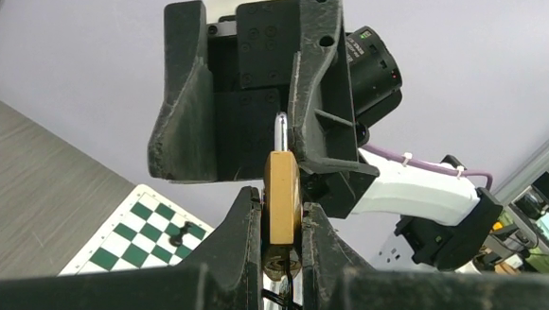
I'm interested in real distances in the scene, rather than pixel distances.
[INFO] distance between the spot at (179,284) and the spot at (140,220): 0.79 m
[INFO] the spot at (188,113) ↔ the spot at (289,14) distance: 0.09 m
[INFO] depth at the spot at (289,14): 0.23 m
